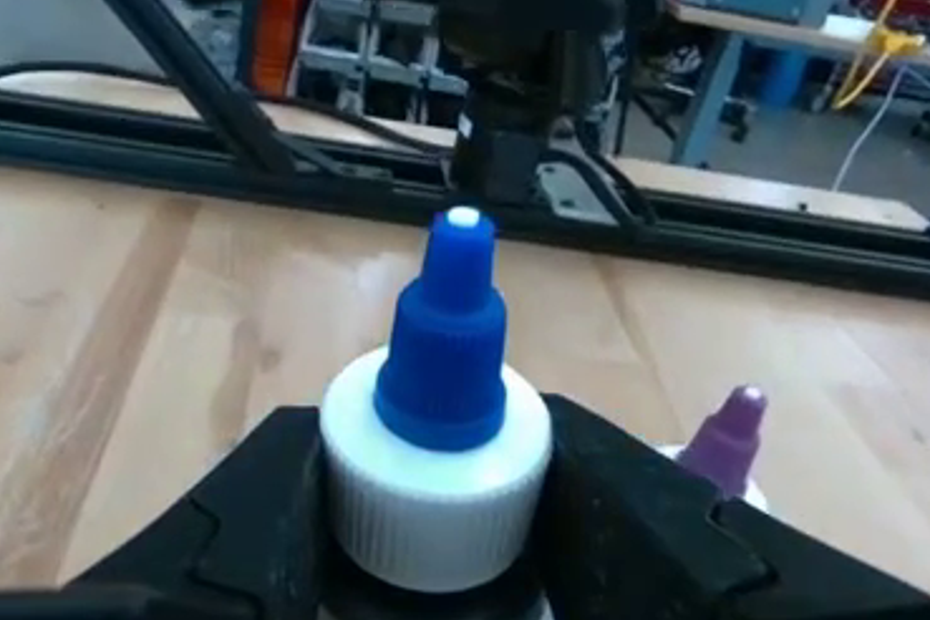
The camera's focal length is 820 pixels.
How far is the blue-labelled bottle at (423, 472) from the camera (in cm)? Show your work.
Real span ≈ 2.3 cm
Edges: (328, 468), (542, 478)
Span in the image = √((542 − 328)² + (478 − 468)²) = 214 px
Distance = focal length × real span ÷ span in the image = 820 × 2.3 ÷ 214 = 8.8 cm
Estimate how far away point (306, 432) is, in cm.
9.2
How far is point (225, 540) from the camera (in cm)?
6.6
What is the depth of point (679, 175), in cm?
63.6
